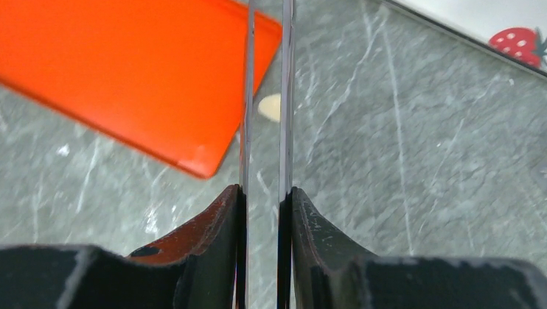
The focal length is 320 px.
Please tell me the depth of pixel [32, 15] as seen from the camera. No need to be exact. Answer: It's about 36 centimetres away.
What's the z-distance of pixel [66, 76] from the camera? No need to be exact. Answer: 36 centimetres from the camera.
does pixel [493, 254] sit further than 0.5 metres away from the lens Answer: No.
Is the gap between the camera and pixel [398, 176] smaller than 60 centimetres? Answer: Yes.
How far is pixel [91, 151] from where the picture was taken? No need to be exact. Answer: I'd estimate 35 centimetres.
